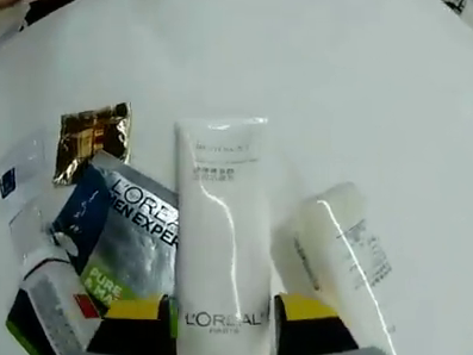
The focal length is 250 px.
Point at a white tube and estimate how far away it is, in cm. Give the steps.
Pixel: (222, 269)
Endpoints: (176, 277), (271, 277)
Apparent span = 271 - 176 = 95 px
Real span ≈ 4.6 cm
Depth = focal length × real span / apparent span = 250 × 4.6 / 95 = 12.1 cm
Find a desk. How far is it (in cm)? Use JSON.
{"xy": [416, 103], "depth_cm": 18.6}
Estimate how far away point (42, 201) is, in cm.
14.9
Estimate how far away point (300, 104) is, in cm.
17.9
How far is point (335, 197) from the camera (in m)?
0.111
